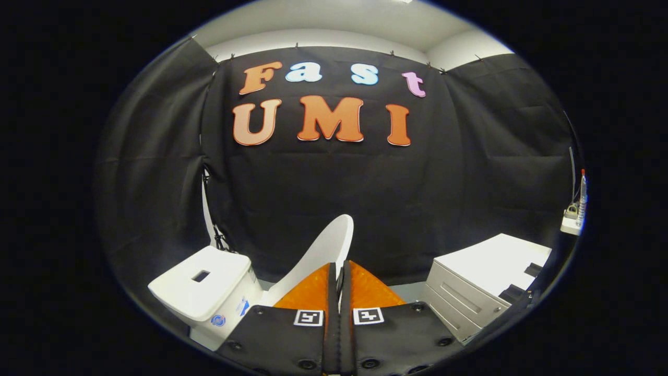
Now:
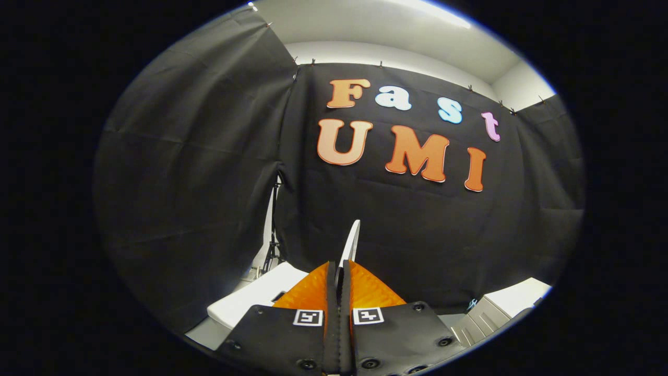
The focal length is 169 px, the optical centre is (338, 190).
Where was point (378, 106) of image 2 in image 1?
[288, 82]
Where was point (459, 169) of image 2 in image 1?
[380, 127]
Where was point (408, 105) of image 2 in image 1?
[319, 76]
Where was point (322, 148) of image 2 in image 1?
[237, 132]
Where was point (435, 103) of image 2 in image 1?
[348, 70]
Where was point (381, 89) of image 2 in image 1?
[292, 67]
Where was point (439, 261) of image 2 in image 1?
[381, 225]
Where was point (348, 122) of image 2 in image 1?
[258, 104]
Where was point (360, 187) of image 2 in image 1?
[277, 162]
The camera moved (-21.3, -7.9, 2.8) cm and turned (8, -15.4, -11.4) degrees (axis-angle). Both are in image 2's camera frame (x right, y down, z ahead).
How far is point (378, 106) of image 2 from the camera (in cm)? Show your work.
Match in image 1: (288, 82)
Lens distortion: too large to triangulate
Depth ≈ 101.1 cm
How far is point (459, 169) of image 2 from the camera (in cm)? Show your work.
Match in image 1: (380, 127)
Lens distortion: too large to triangulate
Depth ≈ 89.5 cm
